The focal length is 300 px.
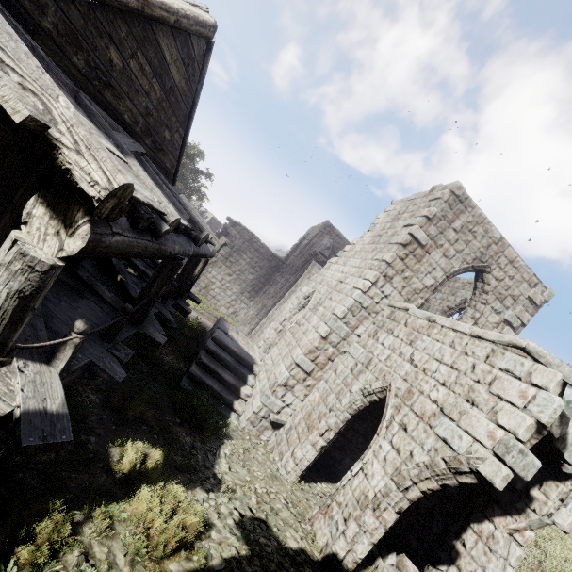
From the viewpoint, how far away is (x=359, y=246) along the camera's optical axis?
13.6 metres

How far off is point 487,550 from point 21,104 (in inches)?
408

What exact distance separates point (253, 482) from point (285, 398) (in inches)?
133

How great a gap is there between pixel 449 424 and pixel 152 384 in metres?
7.28

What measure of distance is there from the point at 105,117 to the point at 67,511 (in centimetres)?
587

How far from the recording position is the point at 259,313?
20902 mm

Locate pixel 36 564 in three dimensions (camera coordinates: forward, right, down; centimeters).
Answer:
(301, -243, 272)

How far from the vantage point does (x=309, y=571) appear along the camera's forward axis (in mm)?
5227

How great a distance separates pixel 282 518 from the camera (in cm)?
624

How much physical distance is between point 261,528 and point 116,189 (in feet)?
19.9

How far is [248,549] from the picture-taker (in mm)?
4843

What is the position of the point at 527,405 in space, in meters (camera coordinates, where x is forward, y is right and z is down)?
(4.79, 3.88, 1.92)

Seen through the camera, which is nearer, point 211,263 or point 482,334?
point 482,334

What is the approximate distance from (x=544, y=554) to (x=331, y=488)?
8419 mm

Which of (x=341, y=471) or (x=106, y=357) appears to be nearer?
(x=106, y=357)

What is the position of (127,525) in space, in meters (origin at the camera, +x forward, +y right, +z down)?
(4.00, -2.06, 3.12)

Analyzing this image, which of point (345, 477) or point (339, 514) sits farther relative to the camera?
point (345, 477)

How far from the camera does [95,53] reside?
466 centimetres

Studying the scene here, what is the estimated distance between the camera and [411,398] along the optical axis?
6.74 meters

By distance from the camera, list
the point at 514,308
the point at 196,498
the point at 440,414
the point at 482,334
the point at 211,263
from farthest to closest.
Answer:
the point at 211,263 > the point at 514,308 > the point at 482,334 > the point at 440,414 > the point at 196,498

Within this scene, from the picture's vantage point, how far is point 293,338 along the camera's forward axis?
38.8 feet

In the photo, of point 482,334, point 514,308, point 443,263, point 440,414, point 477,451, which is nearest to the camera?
point 477,451

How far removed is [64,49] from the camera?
13.9 feet
